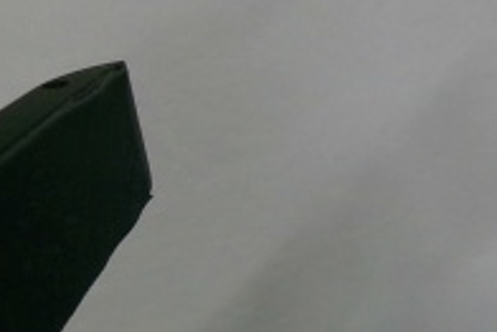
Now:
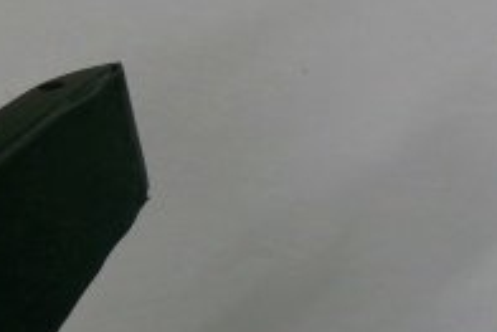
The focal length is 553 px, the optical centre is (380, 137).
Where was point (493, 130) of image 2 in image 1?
[365, 261]
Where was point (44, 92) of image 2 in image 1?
on the gripper
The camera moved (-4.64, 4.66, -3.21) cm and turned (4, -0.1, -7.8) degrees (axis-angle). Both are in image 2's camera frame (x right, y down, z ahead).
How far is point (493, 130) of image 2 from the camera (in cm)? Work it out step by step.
In image 1: (365, 261)
Lens distortion: small
Without the rotation = (365, 261) rotated by (-4, 0.1, 7.8) degrees = (346, 299)
Disparity in y = 299 - 130 = 169 px
Pixels from centre = 299 - 137 = 162 px
Depth = (focal length × move down - pixels from centre × move ahead) / disparity = (553 × 4.66 - 162 × (-3.21)) / 169 = (2576.98 - (-520.02)) / 169 = 3097 / 169 = 18.3 cm
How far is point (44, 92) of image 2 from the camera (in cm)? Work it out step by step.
In image 1: it moves with the camera, so can't triangulate
Estimated depth ≈ 7.8 cm
